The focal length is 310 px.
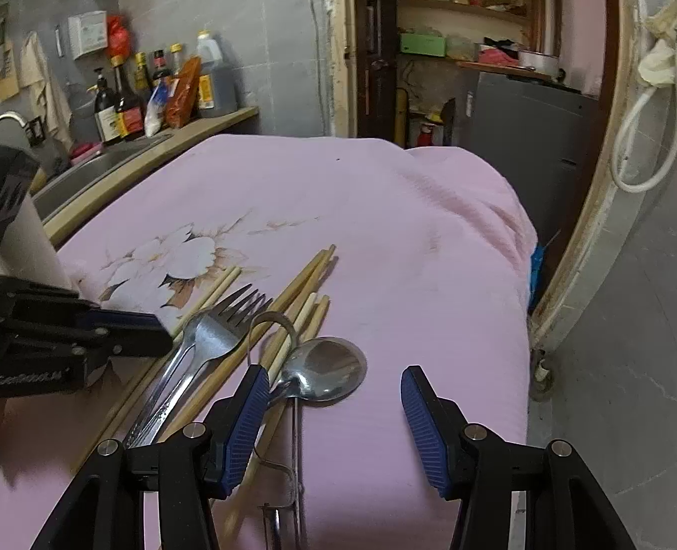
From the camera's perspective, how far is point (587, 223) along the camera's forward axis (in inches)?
25.03

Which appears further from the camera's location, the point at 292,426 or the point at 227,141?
the point at 227,141

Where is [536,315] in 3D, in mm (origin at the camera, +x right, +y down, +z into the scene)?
(705, 135, 923)

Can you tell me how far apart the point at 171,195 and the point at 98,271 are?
137mm

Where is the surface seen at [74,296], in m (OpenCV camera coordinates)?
(-0.178, 0.012, 0.150)

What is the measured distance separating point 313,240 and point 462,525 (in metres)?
0.222

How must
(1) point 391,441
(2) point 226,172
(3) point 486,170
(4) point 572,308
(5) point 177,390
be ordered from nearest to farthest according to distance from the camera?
(1) point 391,441 → (5) point 177,390 → (3) point 486,170 → (2) point 226,172 → (4) point 572,308

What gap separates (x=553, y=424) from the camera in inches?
29.15

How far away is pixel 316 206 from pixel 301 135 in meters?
0.581

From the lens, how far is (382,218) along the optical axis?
0.860ft

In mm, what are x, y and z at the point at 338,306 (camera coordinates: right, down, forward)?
(0, 20, 191)

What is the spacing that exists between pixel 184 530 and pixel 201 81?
33.71 inches

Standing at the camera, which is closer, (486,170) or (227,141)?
(486,170)

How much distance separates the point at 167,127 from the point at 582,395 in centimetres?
140.7

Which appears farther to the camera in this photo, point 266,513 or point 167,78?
point 167,78

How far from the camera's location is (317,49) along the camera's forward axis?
597mm

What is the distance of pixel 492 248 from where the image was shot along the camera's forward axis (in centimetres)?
22.7

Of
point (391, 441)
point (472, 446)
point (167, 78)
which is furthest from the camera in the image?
point (167, 78)

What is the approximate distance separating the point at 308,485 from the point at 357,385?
5.5 centimetres

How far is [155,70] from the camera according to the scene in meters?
0.657

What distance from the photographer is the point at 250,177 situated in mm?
339

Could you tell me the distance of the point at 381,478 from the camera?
0.112 m

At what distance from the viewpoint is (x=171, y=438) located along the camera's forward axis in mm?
68
